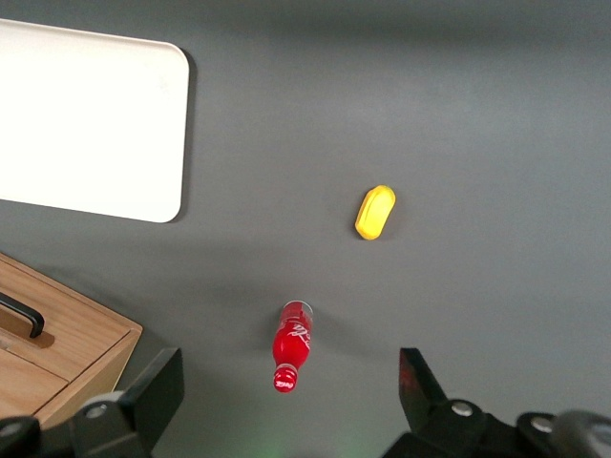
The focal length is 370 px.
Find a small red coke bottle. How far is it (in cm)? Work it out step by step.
Location: (291, 343)
Endpoints: (273, 343), (309, 350)
Span in pixels = √((309 − 273)² + (350 − 343)²) = 37 px
Real span ≈ 5.0 cm
Depth = focal length × real span / span in pixels = 370 × 5.0 / 37 = 50.0 cm
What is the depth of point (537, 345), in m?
0.61
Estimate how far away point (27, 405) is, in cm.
41.2
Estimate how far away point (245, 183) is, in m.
0.57
